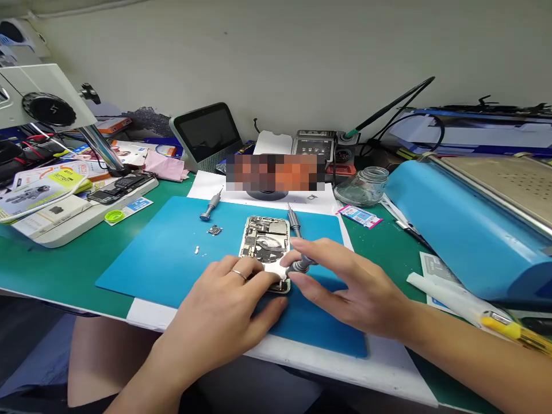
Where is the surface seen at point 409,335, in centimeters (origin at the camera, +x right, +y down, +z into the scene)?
(10.3, 13.7, 18.6)

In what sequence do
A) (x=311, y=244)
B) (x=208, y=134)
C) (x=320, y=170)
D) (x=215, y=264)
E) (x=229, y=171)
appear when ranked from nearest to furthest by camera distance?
(x=311, y=244) → (x=215, y=264) → (x=229, y=171) → (x=320, y=170) → (x=208, y=134)

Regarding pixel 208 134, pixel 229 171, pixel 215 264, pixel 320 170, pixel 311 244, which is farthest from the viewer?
pixel 208 134

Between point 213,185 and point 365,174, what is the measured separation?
277 mm

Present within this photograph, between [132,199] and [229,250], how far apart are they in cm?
25.1

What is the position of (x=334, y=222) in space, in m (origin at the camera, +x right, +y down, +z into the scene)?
(0.095, 0.033, 0.351)

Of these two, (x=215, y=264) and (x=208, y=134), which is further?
(x=208, y=134)

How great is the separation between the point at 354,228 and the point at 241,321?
25.5 cm

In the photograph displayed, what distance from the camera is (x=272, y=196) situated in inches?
14.90

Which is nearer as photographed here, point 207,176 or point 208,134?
point 207,176

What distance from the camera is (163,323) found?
0.189 metres

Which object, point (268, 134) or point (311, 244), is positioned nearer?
point (311, 244)

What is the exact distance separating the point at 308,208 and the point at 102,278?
1.177 feet

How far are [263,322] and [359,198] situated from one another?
326 mm

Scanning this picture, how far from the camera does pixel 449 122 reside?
465 millimetres

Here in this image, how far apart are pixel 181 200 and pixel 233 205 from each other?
10.6cm

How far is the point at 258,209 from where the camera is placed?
34.2 cm

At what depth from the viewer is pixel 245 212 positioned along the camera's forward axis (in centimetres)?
33.2

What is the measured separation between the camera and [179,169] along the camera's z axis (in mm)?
363

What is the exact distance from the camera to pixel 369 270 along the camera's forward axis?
176 millimetres

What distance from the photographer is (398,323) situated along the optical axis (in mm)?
180

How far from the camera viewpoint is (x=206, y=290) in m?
0.184

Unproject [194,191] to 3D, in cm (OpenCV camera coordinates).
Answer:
(-17.1, -4.4, 35.6)
